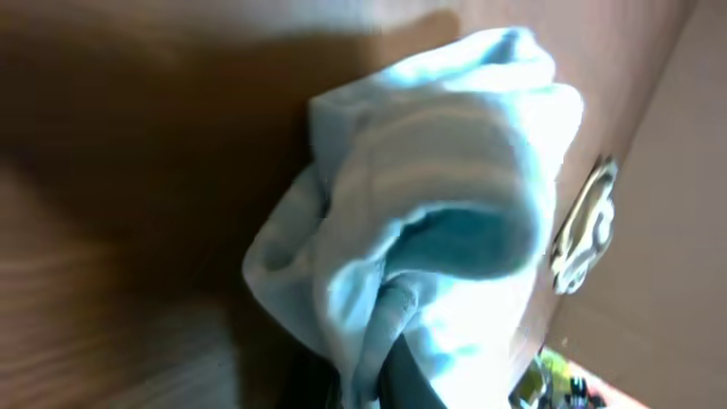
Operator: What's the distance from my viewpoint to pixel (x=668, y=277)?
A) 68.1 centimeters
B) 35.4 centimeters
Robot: A)
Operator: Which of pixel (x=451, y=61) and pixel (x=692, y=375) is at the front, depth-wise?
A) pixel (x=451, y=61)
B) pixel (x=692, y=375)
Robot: A)
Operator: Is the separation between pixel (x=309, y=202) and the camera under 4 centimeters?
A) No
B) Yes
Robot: A)
